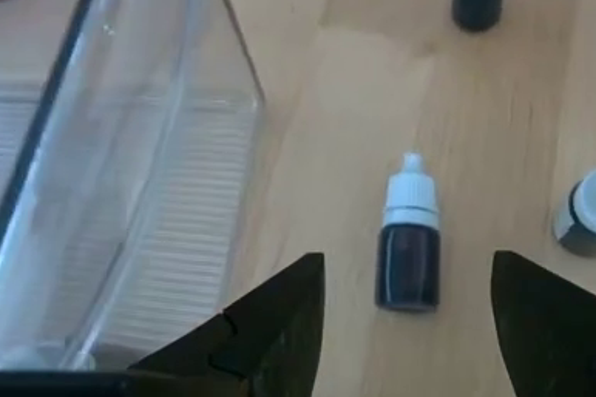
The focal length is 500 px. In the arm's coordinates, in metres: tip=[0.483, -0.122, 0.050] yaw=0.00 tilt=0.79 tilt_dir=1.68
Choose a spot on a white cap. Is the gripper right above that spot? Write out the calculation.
White cap: at (411, 193)
Where the gripper would land: (416, 313)
Error right in the picture ~ 0.000 m
Error up in the picture ~ 0.034 m
Picture right, in the arm's axes = (cos(yaw), sin(yaw)) = (cos(0.00), sin(0.00)) = (1.000, 0.000)
Picture up, in the arm's axes = (-sin(yaw), cos(yaw)) = (0.000, 1.000)
Move = error right * picture right + error up * picture up = 0.000 * (1.000, 0.000) + 0.034 * (0.000, 1.000) = (0.000, 0.034) m
New position = tip + move = (0.483, -0.122) + (0.000, 0.034) = (0.483, -0.088) m
Distance to move = sqrt(0.000**2 + 0.034**2) = 0.034 m
Lined up (within 0.02 m)? 0.034 >= 0.02, so no
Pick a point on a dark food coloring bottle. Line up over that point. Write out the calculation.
Dark food coloring bottle: at (408, 281)
Where the gripper would land: (416, 313)
Error right in the picture ~ -0.002 m
Error up in the picture ~ 0.008 m
Picture right, in the arm's axes = (cos(yaw), sin(yaw)) = (cos(0.00), sin(0.00)) = (1.000, 0.000)
Picture up, in the arm's axes = (-sin(yaw), cos(yaw)) = (0.000, 1.000)
Move = error right * picture right + error up * picture up = -0.002 * (1.000, 0.000) + 0.008 * (0.000, 1.000) = (-0.002, 0.008) m
New position = tip + move = (0.483, -0.122) + (-0.002, 0.008) = (0.481, -0.114) m
Distance to move = sqrt((-0.002)**2 + 0.008**2) = 0.008 m
Lined up before moving (within 0.02 m)? 0.008 < 0.02, so yes
